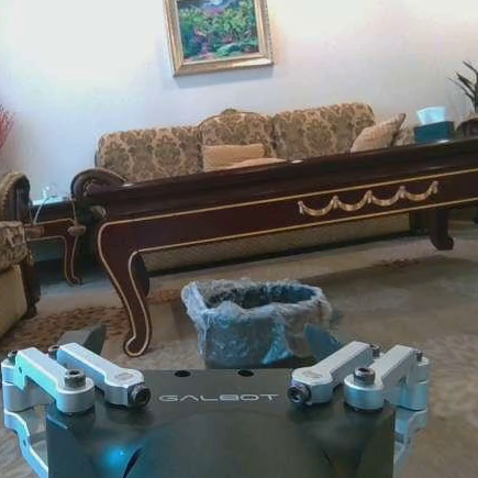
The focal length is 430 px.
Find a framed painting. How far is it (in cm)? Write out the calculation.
Location: (218, 21)
Endpoints: (169, 32), (267, 20)
Size in pixels = √((267 − 169)² + (32 − 20)²) = 99 px
Physical size ≈ 77.8 cm
Distance = focal length × physical size ÷ size in pixels = 430 × 77.8 ÷ 99 = 337.9 cm
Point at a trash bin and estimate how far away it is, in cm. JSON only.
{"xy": [249, 323], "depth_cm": 66.3}
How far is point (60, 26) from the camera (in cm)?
325.8
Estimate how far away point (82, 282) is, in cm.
266.3
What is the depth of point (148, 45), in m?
3.325
